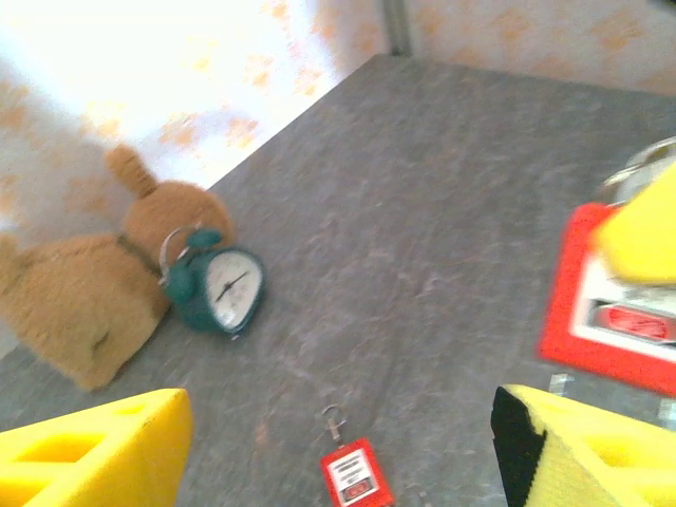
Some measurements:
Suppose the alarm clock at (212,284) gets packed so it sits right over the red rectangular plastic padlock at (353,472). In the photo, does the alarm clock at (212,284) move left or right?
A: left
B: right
B: right
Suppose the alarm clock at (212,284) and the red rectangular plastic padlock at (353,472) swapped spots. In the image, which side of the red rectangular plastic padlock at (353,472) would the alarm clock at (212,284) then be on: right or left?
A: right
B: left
A: right
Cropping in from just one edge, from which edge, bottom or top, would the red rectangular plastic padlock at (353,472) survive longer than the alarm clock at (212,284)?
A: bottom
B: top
B: top
